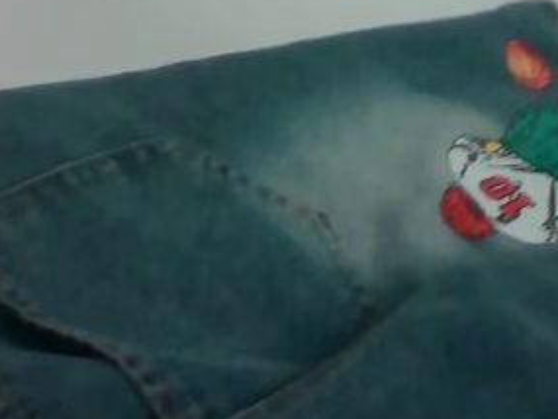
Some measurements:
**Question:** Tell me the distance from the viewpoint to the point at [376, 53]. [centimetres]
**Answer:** Approx. 51.9 cm.

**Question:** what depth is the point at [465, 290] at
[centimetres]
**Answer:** Approx. 40.0 cm.

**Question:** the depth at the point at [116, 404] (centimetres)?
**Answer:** Approx. 31.5 cm.

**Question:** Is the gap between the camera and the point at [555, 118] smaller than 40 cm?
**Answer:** No.

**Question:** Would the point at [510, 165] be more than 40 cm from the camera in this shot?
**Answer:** Yes.

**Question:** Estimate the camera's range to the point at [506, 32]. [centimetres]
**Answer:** Approx. 58.1 cm.

